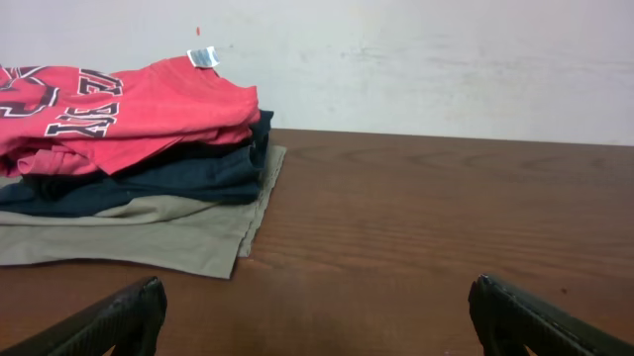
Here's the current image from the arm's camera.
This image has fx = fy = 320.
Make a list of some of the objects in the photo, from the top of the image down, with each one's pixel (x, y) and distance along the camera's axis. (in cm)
red shirt: [55, 120]; 28.9 cm
dark navy folded cloth: [234, 177]; 34.2 cm
gray-green folded cloth: [188, 235]; 32.8 cm

